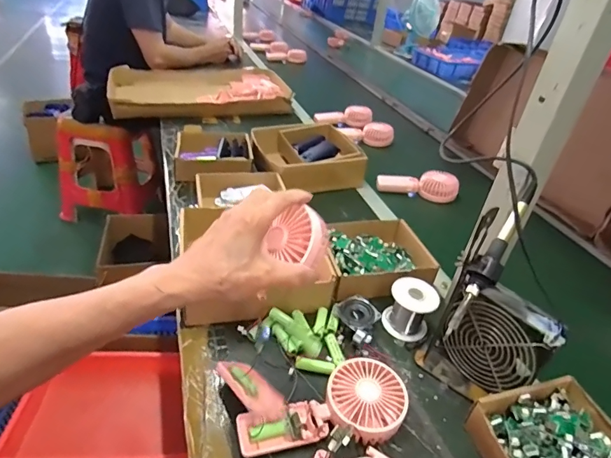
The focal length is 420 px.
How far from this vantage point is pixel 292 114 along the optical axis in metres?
1.24

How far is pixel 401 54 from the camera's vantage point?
207.2 centimetres

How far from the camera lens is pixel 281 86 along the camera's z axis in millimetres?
1320

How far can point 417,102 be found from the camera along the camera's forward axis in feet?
7.13

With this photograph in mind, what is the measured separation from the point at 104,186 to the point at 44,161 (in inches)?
13.20

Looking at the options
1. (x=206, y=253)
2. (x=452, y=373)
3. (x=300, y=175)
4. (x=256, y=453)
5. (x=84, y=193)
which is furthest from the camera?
(x=84, y=193)

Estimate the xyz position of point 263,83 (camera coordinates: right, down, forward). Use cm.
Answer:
(-13.2, -46.4, 131.9)

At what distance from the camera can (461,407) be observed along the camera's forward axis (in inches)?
19.66

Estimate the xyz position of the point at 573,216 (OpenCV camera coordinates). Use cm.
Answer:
(54.8, -2.5, 85.1)

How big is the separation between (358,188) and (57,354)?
69.5cm

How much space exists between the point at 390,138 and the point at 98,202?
1.21 m

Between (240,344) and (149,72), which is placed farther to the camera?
(149,72)

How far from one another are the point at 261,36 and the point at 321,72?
21.50 inches

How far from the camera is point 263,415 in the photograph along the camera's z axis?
0.45m

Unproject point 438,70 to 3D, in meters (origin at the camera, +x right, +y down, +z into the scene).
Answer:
(0.572, -0.681, 1.781)

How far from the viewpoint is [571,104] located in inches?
17.53

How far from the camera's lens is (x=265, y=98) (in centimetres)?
122.0

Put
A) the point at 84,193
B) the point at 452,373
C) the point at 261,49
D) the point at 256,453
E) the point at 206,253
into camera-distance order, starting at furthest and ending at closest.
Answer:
the point at 261,49 > the point at 84,193 > the point at 452,373 > the point at 256,453 > the point at 206,253

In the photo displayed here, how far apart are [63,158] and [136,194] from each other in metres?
0.29

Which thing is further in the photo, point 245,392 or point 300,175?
point 300,175

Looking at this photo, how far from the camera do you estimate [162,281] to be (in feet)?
1.10

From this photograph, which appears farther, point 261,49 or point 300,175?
point 261,49

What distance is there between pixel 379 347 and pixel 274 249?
23.6 cm
